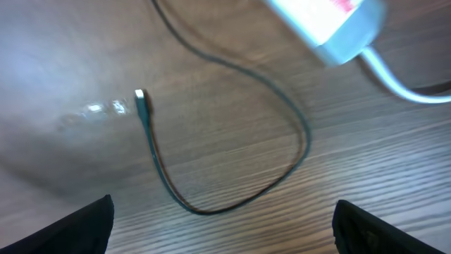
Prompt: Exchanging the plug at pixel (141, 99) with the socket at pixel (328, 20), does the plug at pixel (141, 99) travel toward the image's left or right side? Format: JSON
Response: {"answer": "right"}

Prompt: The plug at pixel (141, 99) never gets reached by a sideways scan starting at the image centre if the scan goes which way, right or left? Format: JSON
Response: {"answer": "right"}

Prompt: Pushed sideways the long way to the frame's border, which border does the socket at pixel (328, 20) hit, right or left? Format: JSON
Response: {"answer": "left"}

